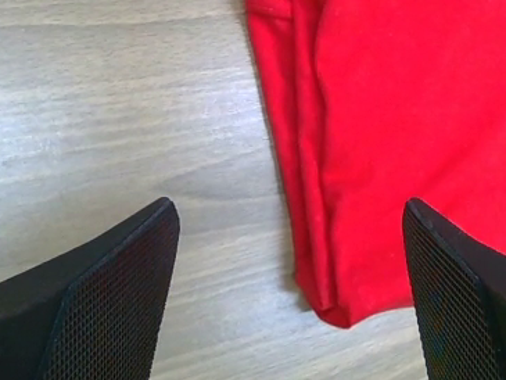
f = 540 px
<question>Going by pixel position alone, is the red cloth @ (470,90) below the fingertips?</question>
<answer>No.</answer>
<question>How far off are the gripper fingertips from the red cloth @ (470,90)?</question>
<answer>About 20.2 cm straight-line.</answer>
